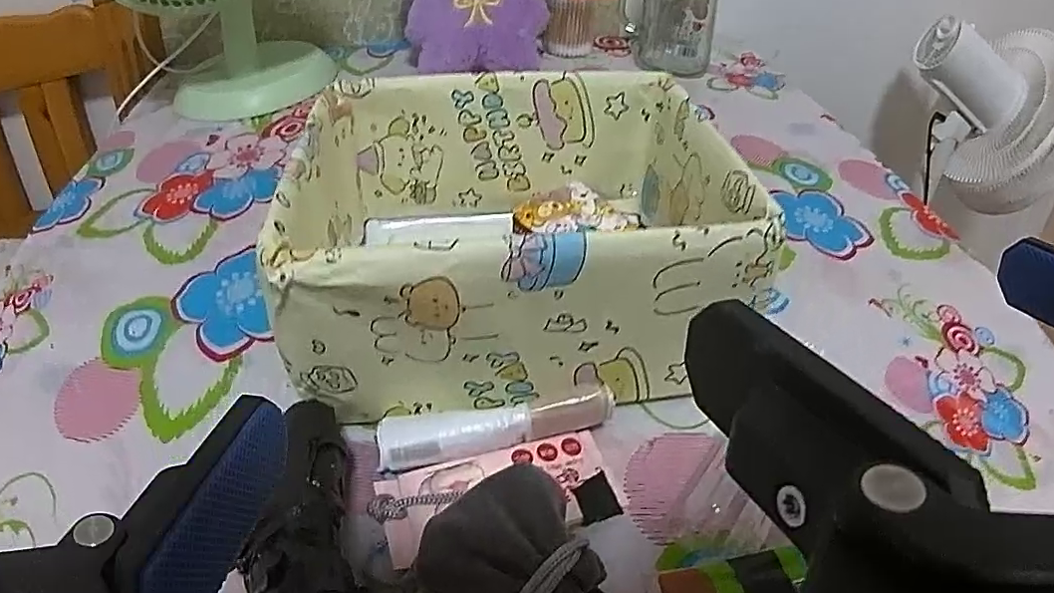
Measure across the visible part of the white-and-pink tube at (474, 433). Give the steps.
Real size: about 9.5 cm
Opposite edges: (377, 448), (611, 413)
Apparent size = sqrt((611 - 377)^2 + (448 - 413)^2) = 237 px
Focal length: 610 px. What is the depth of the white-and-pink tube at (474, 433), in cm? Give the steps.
Distance = focal length * real size / apparent size = 610 * 9.5 / 237 = 24.5 cm
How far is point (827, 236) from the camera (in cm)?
38.2
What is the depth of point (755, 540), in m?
0.207
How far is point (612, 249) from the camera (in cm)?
20.7
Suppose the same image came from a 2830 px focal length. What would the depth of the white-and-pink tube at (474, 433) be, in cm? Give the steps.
Distance = focal length * real size / apparent size = 2830 * 9.5 / 237 = 113.4 cm
